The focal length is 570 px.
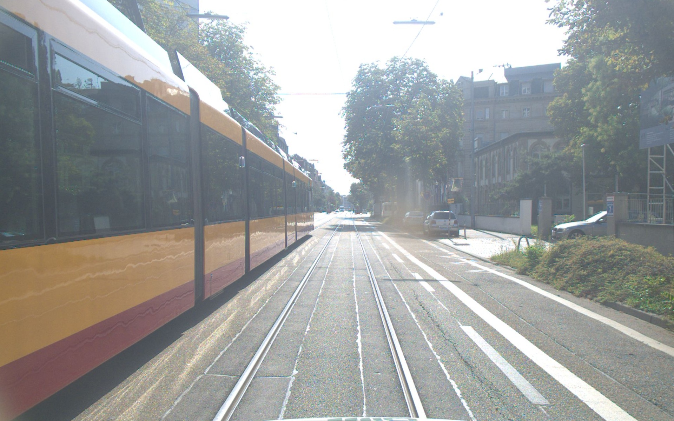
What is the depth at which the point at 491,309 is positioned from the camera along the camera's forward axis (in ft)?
29.0

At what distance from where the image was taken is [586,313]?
8.72 metres

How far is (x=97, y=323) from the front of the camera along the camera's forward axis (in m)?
4.22

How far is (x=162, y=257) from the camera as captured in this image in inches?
225

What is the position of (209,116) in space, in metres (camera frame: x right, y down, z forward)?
(-1.91, -1.24, 8.13)

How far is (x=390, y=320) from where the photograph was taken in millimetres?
7908

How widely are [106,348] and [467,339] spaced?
13.6 feet

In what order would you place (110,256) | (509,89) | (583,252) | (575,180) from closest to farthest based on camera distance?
1. (110,256)
2. (583,252)
3. (575,180)
4. (509,89)

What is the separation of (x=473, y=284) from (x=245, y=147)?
5.32 m

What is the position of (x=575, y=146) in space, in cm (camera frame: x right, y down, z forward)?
(1753, -433, 4273)

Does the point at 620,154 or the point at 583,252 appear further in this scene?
the point at 620,154

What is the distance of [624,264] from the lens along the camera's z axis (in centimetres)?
1095

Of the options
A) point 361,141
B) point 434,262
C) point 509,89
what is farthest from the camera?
point 509,89

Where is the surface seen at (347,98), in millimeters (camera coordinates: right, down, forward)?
(500, -10372, 56922)

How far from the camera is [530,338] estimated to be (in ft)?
22.7

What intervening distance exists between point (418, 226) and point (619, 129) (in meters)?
15.1

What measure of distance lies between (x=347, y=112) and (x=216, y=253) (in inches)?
1821

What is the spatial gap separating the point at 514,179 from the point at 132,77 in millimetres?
43653

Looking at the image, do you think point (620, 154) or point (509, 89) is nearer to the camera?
point (620, 154)

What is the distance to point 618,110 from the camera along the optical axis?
105ft

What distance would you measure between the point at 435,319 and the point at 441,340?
139cm

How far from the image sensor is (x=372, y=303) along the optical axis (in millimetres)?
8994

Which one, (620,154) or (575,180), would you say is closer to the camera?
(620,154)
